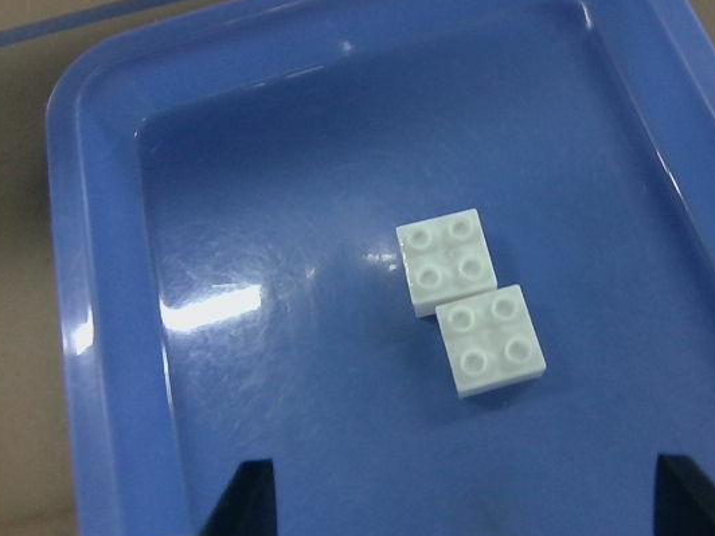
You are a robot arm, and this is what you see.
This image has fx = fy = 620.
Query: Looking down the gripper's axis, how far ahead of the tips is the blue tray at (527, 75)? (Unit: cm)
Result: 13.0 cm.
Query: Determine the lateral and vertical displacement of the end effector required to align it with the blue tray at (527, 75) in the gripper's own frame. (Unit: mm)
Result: Right: 38 mm, up: 124 mm.
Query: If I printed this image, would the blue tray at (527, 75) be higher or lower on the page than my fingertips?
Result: Higher.
